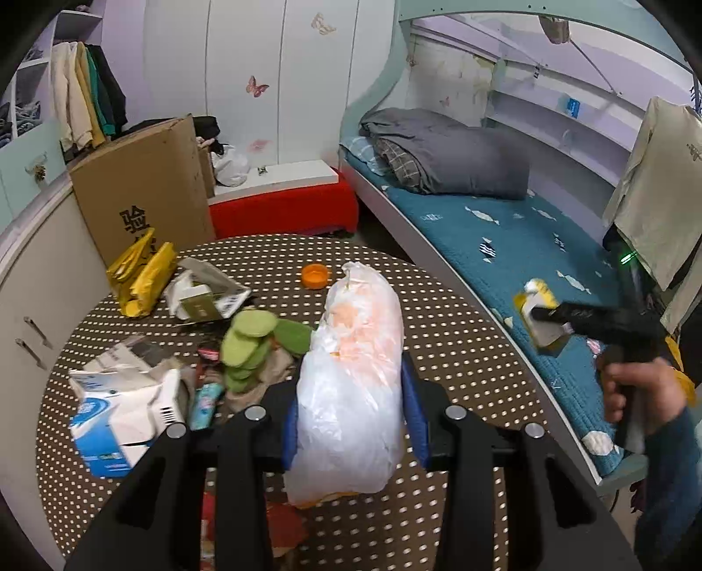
**Question:** How far is the spot at (488,181) from me, looking through this camera, in mm? Roughly is fine. Return JSON.
**Answer:** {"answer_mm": 1141}

**Question:** How far is the spot at (284,98) from me, looking through this camera, in mm? Roughly is fine. Return JSON.
**Answer:** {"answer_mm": 1150}

**Question:** How far is the spot at (400,298) from me, looking through this camera, in mm? Roughly is fine. Return JSON.
**Answer:** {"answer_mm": 293}

**Question:** How far is the spot at (343,289) from me, looking through this camera, in mm? Roughly is fine. Return JSON.
**Answer:** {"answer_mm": 128}

**Question:** How far is the spot at (374,330) from me, looking through this camera, in mm? Roughly is fine. Return JSON.
**Answer:** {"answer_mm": 110}

**Question:** How far is the spot at (553,188) from me, looking through this camera, in mm? Roughly is fine. Return JSON.
**Answer:** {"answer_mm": 1307}

**Question:** How far does the spot at (170,422) lie from the point of view of this shot, in mm? Roughly is fine. Return JSON.
**Answer:** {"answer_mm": 130}

**Question:** Estimate the real-world distance between the spot at (343,289) and the spot at (488,181). (Unit: mm) Roughly is fine. Return JSON.
**Answer:** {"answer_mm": 1336}

